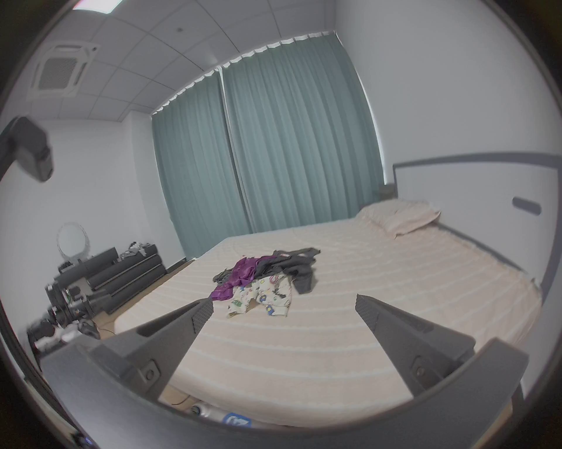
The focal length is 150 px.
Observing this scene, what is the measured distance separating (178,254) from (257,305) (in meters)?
2.527

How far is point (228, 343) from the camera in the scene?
40.2 cm

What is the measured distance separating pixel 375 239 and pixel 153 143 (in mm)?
3491

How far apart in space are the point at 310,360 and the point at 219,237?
2.162 meters

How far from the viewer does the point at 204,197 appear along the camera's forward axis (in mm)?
2087

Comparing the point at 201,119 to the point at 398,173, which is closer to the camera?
the point at 398,173

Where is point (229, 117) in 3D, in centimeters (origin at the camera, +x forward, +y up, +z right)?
(168.2, 141.1, -66.4)

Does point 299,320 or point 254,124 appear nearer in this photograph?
point 299,320

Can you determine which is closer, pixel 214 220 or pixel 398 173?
pixel 398 173

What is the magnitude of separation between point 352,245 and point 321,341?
0.647m

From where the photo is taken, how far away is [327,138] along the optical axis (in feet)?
5.073

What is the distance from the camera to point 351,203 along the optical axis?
170.4 centimetres

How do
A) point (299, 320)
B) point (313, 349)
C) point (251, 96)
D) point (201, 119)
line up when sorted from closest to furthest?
point (313, 349) < point (299, 320) < point (251, 96) < point (201, 119)

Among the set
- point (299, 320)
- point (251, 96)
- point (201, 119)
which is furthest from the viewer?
point (201, 119)

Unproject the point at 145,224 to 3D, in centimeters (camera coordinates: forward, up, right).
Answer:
(195.6, 0.5, -220.2)

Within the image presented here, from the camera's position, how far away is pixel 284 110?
5.056ft

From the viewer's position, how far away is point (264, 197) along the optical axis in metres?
1.890

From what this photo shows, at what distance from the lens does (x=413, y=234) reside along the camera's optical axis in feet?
2.444

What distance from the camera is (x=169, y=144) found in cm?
198.1

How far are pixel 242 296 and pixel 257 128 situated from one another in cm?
183.5

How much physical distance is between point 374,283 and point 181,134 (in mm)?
2888

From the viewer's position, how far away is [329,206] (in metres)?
1.753

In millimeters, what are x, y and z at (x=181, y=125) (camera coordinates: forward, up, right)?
(1852, 1563, -1553)
